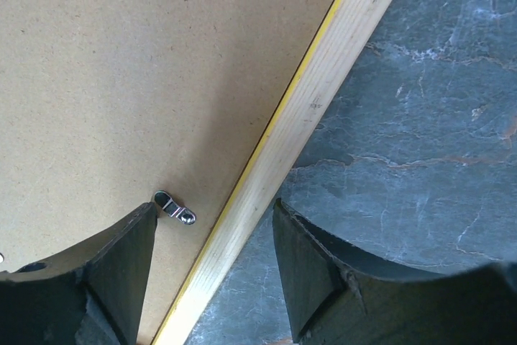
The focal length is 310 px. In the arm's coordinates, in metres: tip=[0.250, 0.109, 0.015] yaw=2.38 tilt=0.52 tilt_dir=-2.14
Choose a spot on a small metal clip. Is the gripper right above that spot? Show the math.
Small metal clip: pixel (179, 212)
Going straight down, the gripper lands at: (215, 202)
Error right in the picture ≈ -0.018 m
Error up in the picture ≈ -0.006 m
Picture right, in the arm's axes = (cos(yaw), sin(yaw)) = (cos(2.38), sin(2.38)) = (-0.724, 0.690)
Picture up, in the arm's axes = (-sin(yaw), cos(yaw)) = (-0.690, -0.724)
Move = error right × picture right + error up × picture up = -0.018 × (-0.724, 0.690) + (-0.006) × (-0.690, -0.724) = (0.017, -0.008) m
Goal = tip + move = (0.250, 0.109) + (0.017, -0.008) = (0.267, 0.101) m
Length of the move = √(0.017² + (-0.008)²) = 0.019 m
Lined up (within 0.02 m)? 0.019 < 0.02, so yes
